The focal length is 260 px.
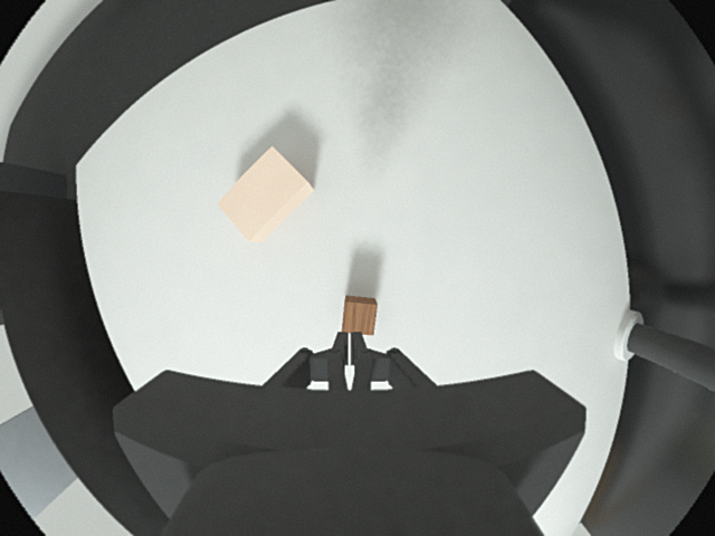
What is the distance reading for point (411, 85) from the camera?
0.235 meters

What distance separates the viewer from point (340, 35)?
0.746 feet

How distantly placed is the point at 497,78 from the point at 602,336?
415 millimetres

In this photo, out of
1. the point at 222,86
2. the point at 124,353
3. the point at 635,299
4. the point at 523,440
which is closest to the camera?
the point at 523,440

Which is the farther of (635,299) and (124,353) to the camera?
(635,299)

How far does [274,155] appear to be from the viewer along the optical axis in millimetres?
206

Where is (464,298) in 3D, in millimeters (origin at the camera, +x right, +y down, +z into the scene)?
(113, 33, 254)

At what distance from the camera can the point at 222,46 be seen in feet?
0.735

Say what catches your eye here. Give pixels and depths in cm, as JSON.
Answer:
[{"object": "block", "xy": [359, 315], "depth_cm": 22.3}]

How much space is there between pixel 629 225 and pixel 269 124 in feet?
1.983

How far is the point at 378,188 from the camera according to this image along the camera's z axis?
0.244 meters

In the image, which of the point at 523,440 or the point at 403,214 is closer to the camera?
the point at 523,440

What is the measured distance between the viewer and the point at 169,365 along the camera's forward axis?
0.256 meters

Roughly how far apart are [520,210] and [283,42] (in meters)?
0.359

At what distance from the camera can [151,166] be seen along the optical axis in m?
0.236

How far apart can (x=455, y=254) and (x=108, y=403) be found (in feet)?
2.049

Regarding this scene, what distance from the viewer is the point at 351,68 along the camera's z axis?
232 mm

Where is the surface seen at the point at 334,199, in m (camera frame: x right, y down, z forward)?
(-0.023, -0.068, 0.244)
